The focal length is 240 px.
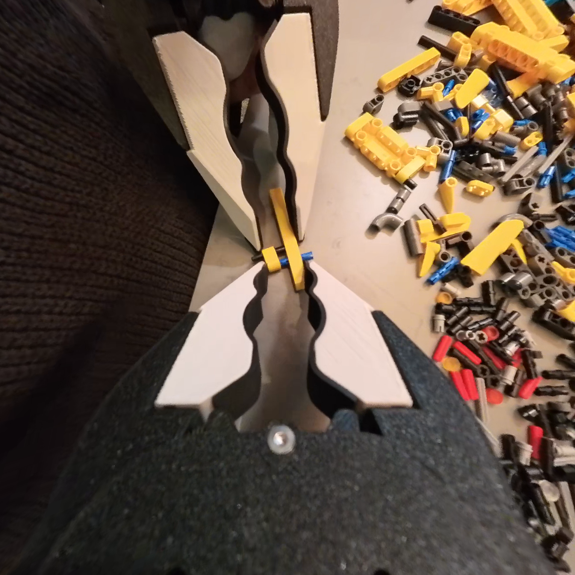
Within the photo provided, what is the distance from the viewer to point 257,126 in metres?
0.181

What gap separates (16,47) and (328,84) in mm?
119

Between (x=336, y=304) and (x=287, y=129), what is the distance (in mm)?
91

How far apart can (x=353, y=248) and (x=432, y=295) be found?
0.057 m

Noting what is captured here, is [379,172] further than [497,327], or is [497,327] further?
[379,172]

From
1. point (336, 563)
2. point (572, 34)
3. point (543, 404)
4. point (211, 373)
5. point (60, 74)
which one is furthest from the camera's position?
point (572, 34)

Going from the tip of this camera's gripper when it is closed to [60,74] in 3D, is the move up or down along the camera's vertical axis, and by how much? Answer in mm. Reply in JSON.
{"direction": "up", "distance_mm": 69}

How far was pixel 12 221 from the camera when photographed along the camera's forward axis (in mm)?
85

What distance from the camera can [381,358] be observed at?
0.076 m

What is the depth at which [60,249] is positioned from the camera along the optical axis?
0.323ft

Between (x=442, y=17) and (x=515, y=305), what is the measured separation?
0.767 feet

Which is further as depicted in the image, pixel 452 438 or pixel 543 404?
pixel 543 404

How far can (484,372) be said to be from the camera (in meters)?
0.138

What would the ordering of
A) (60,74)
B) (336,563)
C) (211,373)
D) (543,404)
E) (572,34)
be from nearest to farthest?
(336,563) < (211,373) < (60,74) < (543,404) < (572,34)

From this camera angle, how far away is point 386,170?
0.551 feet

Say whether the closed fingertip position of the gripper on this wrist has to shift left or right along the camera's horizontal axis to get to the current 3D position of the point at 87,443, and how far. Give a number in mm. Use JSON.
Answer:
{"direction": "left", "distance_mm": 46}

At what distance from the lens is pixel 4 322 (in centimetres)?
8.6

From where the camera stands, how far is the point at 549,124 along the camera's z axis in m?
0.168

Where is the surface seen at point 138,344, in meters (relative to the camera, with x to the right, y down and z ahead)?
(-0.082, 0.031, 0.133)

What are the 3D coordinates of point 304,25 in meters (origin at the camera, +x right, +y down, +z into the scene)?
(0.008, -0.115, 0.106)

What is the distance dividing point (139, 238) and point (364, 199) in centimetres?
14.2

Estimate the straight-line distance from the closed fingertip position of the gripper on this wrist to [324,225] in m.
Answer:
0.038

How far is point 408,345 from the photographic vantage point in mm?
80

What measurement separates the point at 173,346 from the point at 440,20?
12.22 inches

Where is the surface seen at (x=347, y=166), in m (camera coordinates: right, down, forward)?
(0.043, -0.086, 0.173)

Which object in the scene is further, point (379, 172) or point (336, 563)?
point (379, 172)

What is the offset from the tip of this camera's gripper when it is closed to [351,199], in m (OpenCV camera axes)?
(0.045, -0.047, 0.015)
